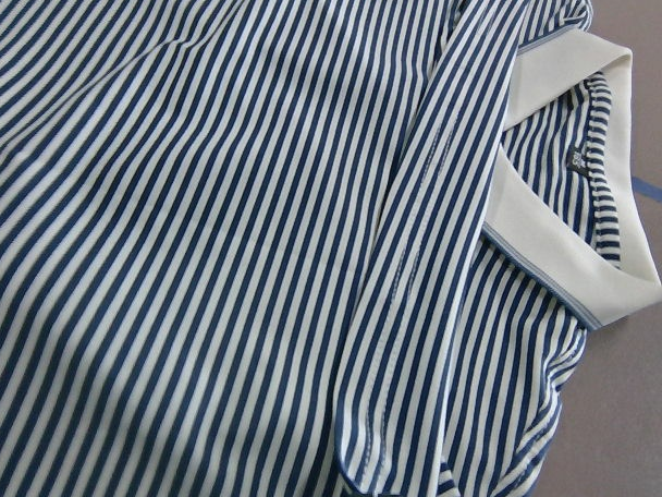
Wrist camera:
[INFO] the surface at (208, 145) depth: 22.1 cm.
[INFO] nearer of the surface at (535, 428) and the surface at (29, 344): The surface at (29, 344).
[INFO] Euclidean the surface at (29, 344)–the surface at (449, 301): 15.5 cm.
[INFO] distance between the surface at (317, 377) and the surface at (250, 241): 6.1 cm.
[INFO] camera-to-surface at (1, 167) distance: 19.3 cm.
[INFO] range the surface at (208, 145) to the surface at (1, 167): 7.9 cm.
